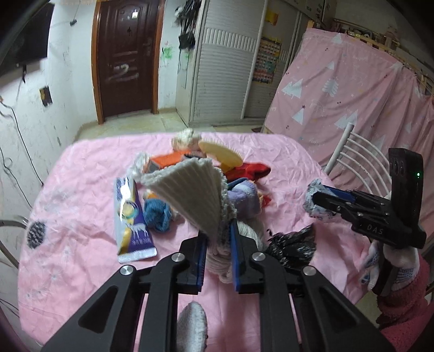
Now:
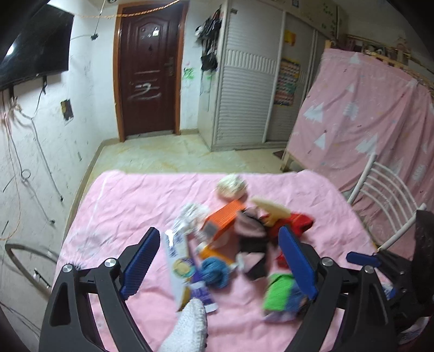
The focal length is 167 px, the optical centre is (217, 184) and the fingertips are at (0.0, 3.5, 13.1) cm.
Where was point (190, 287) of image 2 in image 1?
[130, 229]
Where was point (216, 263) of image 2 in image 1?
[155, 202]
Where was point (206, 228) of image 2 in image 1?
[148, 168]
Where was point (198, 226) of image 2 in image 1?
[146, 172]
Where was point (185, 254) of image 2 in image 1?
[131, 198]
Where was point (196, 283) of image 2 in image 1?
[137, 225]
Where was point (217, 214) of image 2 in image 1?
[161, 158]
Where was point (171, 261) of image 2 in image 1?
[116, 204]
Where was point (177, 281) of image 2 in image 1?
[119, 223]
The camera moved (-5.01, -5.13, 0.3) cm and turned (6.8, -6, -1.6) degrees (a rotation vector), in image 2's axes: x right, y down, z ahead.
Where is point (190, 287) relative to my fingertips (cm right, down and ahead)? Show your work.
Same point in image 1: (130, 229)
Lens distortion: too large to triangulate
Depth by eye ≈ 16.3 cm
Right of the camera ≈ -3.1 cm
Down from the camera ≈ 11.9 cm
From the fingertips = (right, down, depth) − fingertips = (-3.1, 11.9, 16.3) − (0.0, 3.5, 13.1) = (-3.1, 8.4, 3.2) cm
If I closed now, would that point be between the fingertips? no
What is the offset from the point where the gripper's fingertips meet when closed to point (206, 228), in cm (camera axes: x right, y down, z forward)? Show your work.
Same point in image 1: (148, 168)
Lens distortion: small
Without the rotation = (148, 168) rotated by (-6.8, 6, 1.6) degrees = (168, 187)
Shift in y = 187 − 228 = -41 px
Pixels from centre = 187 − 184 = 3 px
Depth = (focal length × move down − pixels from centre × move ahead) ÷ shift = (167 × (-5.13) − 3 × 0.3) ÷ (-41) = (-856.71 − 0.9) ÷ (-41) = -857.61 ÷ (-41) = 20.9 cm
Right of the camera ≈ -1.5 cm
Down from the camera ≈ 5.7 cm
From the fingertips = (right, down, depth) − fingertips = (-1.5, 5.7, 20.9) − (0.0, 3.5, 13.1) = (-1.5, 2.2, 7.8) cm
If I closed now, would that point be between the fingertips? no
